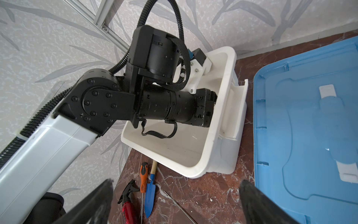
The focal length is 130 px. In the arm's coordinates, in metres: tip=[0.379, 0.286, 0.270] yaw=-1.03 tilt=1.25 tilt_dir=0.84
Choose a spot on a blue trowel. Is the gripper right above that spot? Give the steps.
Blue trowel: pixel (150, 193)
Going straight down, the gripper lands at: (261, 205)
Error right in the image ≈ -0.334 m
Error up in the image ≈ 0.049 m
Image right, in the arm's axes = (cos(yaw), sin(yaw)) = (cos(-1.03), sin(-1.03)) = (0.515, -0.857)
Image up, in the arm's axes = (-sin(yaw), cos(yaw)) = (0.857, 0.515)
Move = error right × image right + error up × image up = -0.334 × (0.515, -0.857) + 0.049 × (0.857, 0.515) = (-0.130, 0.311) m
Target = tip + move = (0.379, 0.286) + (-0.130, 0.311) = (0.249, 0.597) m
Length of the move = √((-0.130)² + 0.311²) = 0.337 m
Lined up (within 0.02 m)? 0.337 ≥ 0.02, so no
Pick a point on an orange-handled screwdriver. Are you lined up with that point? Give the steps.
Orange-handled screwdriver: pixel (143, 176)
Going straight down, the gripper lands at: (261, 205)
Error right in the image ≈ -0.364 m
Error up in the image ≈ 0.102 m
Image right, in the arm's axes = (cos(yaw), sin(yaw)) = (cos(-1.03), sin(-1.03)) = (0.515, -0.857)
Image up, in the arm's axes = (-sin(yaw), cos(yaw)) = (0.857, 0.515)
Move = error right × image right + error up × image up = -0.364 × (0.515, -0.857) + 0.102 × (0.857, 0.515) = (-0.100, 0.364) m
Target = tip + move = (0.379, 0.286) + (-0.100, 0.364) = (0.279, 0.650) m
Length of the move = √((-0.100)² + 0.364²) = 0.377 m
Lined up (within 0.02 m)? 0.377 ≥ 0.02, so no
